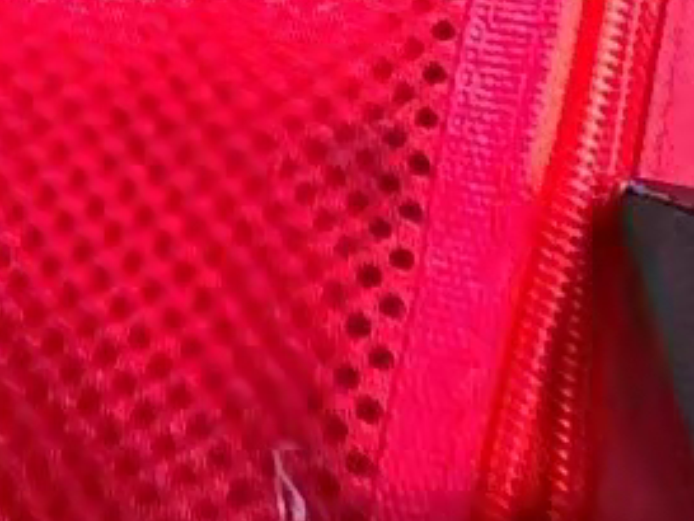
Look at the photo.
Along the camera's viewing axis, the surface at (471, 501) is 95 millimeters out.
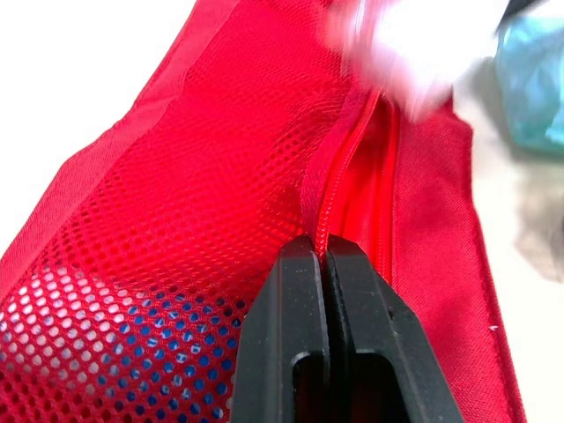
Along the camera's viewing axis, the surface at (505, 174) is 142 millimeters out.
